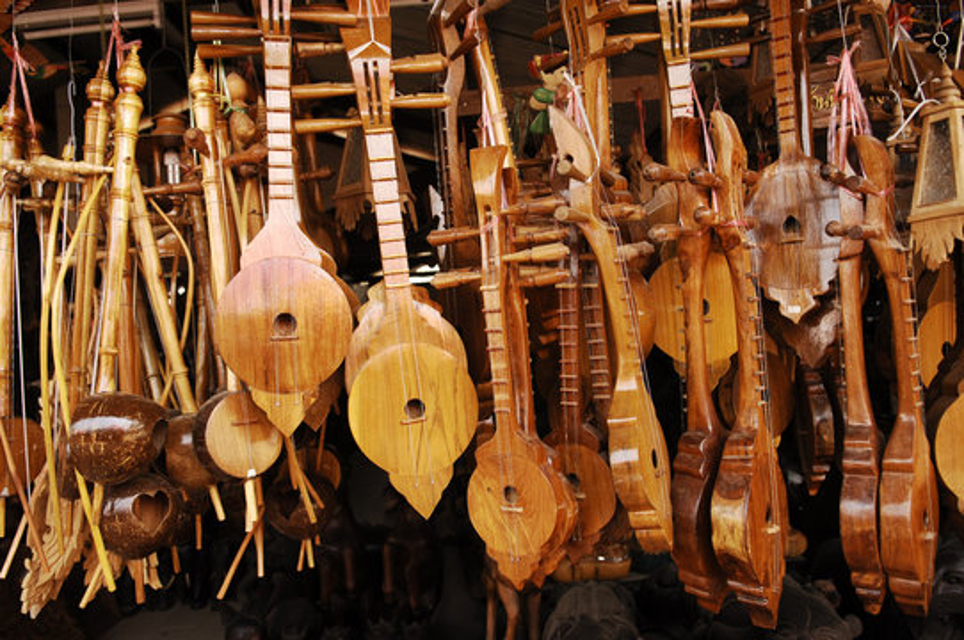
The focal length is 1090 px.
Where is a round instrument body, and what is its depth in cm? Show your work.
Location: (283, 324)
Opposite edges: (232, 280), (333, 370)
Size in the image = sqrt((333 - 232)^2 + (370 - 280)^2) = 135 px
True size: about 16.9 cm
Distance = focal length * true size / size in the image = 1090 * 16.9 / 135 = 136.5 cm
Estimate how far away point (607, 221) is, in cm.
149.0
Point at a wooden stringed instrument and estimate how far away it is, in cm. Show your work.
Location: (753, 427)
Opposite edges: (724, 114), (763, 626)
Size in the image = sqrt((763 - 724)^2 + (626 - 114)^2) = 513 px
True size: about 67.7 cm
Distance = focal length * true size / size in the image = 1090 * 67.7 / 513 = 143.8 cm
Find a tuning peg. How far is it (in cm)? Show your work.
Location: (223, 32)
Opposite edges: (191, 32), (260, 32)
Size in the image = 260 - 191 = 69 px
True size: about 9.1 cm
Distance = focal length * true size / size in the image = 1090 * 9.1 / 69 = 143.8 cm
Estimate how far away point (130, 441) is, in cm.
143.5
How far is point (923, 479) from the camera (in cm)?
149.3
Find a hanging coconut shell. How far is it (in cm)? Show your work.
Location: (116, 436)
Opposite edges: (72, 459), (168, 411)
Size in the image = sqrt((168 - 72)^2 + (459 - 411)^2) = 107 px
True size: about 14.1 cm
Distance = focal length * true size / size in the image = 1090 * 14.1 / 107 = 143.6 cm
